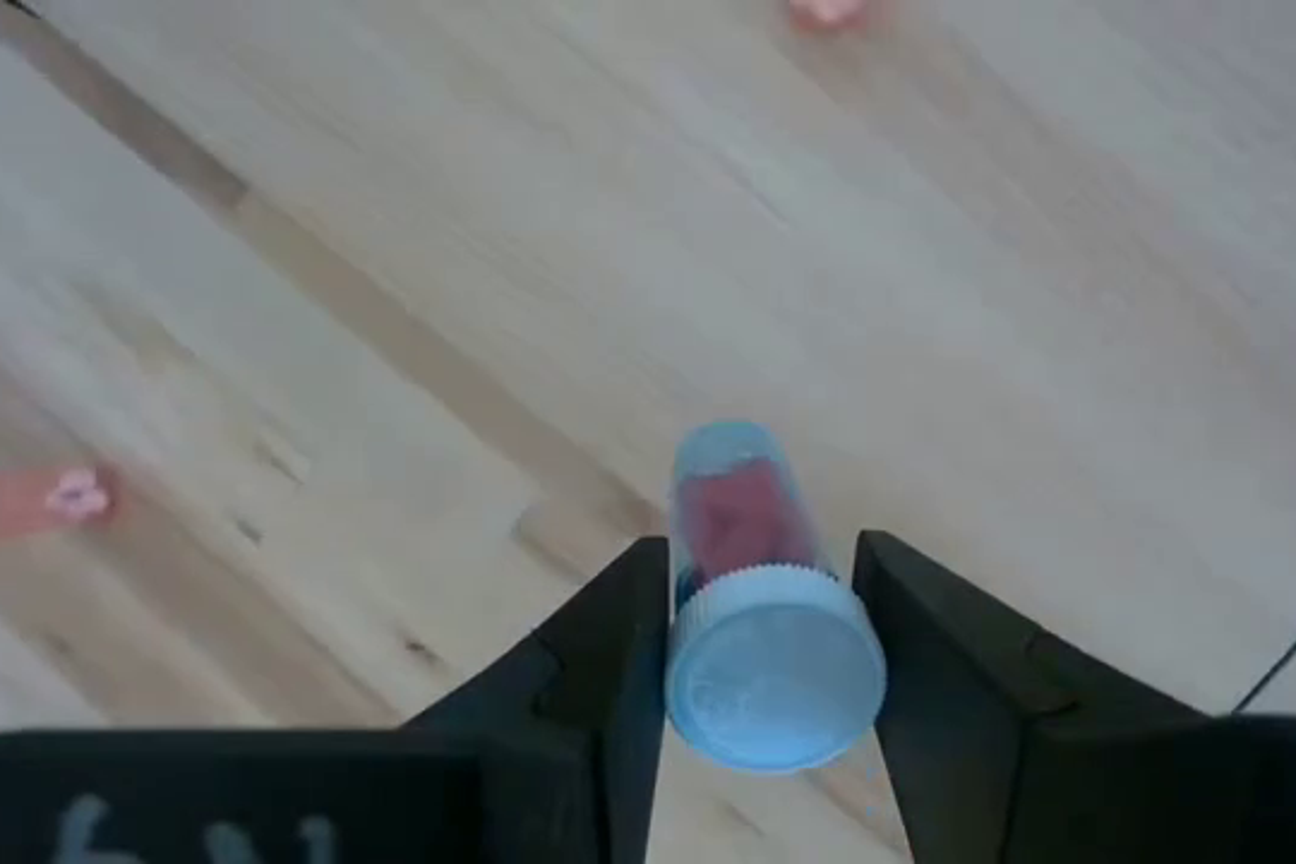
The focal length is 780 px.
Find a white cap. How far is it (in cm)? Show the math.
Pixel: (778, 668)
Edge pixels: (670, 668), (884, 668)
Size in the image = 884 − 670 = 214 px
Real size ≈ 2.3 cm
Distance from the camera = focal length × real size ÷ size in the image = 780 × 2.3 ÷ 214 = 8.4 cm
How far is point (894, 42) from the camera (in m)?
0.197
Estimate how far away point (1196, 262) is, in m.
0.188
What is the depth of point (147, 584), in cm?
28.5
